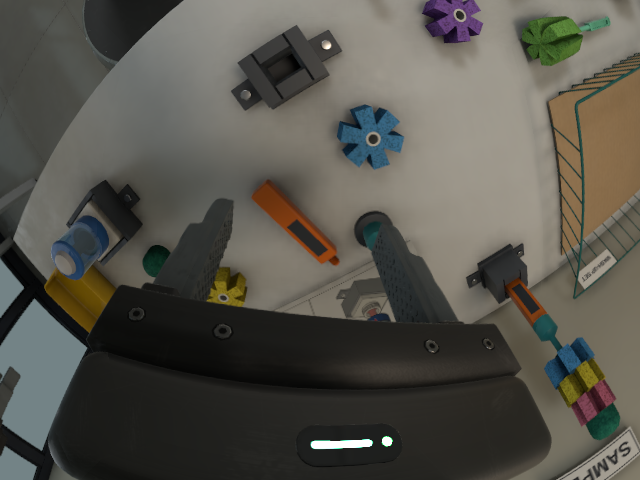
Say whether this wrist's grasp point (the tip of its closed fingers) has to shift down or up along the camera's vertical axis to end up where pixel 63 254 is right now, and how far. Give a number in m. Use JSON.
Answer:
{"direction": "down", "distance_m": 0.021}

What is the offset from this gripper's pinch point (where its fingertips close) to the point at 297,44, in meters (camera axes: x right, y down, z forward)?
(-0.009, -0.135, 0.019)

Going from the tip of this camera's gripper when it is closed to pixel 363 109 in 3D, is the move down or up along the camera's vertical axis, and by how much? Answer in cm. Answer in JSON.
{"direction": "up", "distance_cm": 10.3}

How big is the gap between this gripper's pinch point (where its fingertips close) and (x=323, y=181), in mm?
139

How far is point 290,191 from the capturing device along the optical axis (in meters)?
0.284

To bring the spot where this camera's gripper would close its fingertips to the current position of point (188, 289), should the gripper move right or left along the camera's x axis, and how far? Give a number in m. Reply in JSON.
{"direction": "left", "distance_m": 0.034}

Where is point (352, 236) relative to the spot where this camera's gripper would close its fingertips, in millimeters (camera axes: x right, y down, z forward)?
(44, 3, 165)

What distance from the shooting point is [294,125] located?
0.817 feet

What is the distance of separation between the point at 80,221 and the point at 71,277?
0.193 feet

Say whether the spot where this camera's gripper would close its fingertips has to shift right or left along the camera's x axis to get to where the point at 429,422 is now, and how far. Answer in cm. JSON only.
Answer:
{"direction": "right", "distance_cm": 2.9}

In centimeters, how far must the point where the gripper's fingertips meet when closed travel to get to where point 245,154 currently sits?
14.7

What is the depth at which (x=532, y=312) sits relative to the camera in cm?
26.7

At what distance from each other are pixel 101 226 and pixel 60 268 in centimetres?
6.5

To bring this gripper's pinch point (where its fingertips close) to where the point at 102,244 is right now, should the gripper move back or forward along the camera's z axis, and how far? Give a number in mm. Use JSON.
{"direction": "forward", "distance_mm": 85}

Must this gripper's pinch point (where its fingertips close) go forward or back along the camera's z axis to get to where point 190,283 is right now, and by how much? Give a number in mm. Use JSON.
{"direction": "back", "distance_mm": 69}

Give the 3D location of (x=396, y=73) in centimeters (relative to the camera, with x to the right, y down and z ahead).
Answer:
(7.1, -15.5, 22.7)

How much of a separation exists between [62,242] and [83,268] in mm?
34

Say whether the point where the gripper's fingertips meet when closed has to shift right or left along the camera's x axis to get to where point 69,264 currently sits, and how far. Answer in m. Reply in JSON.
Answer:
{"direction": "left", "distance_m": 0.231}

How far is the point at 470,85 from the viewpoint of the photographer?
0.232m

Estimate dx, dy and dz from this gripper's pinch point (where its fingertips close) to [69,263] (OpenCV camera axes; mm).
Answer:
(-231, 29, 43)
